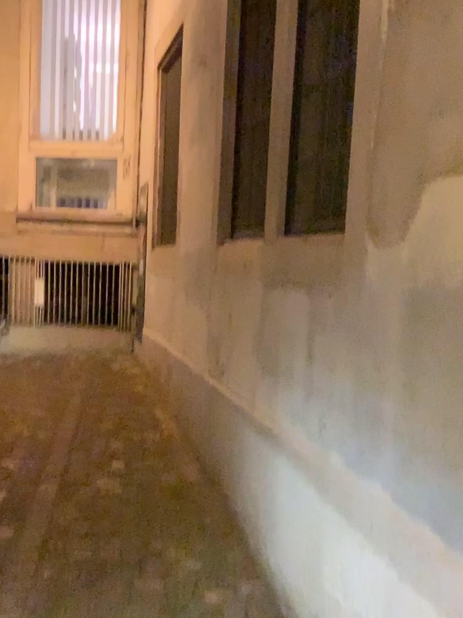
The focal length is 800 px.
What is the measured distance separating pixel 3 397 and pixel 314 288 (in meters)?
3.08

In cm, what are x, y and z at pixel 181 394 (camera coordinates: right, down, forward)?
(-26, 44, 416)

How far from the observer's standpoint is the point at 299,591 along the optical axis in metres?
2.31

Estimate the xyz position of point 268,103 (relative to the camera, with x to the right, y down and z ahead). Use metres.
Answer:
(0.13, -0.73, 2.90)

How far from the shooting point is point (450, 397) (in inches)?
60.0

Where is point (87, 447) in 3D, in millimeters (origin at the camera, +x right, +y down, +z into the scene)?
(-726, 694, 3976)

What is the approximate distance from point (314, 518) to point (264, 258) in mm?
1017

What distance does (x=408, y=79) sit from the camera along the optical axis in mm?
1754

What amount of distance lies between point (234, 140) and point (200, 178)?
1.50ft

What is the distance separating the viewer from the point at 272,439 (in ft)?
8.56

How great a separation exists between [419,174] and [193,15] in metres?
2.76

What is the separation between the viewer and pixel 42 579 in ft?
8.37

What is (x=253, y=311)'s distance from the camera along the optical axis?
2.95 meters

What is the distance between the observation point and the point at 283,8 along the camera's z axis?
9.28 ft

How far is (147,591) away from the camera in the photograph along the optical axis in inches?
99.3

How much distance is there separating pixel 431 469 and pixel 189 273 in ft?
8.61

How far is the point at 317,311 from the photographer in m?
2.30
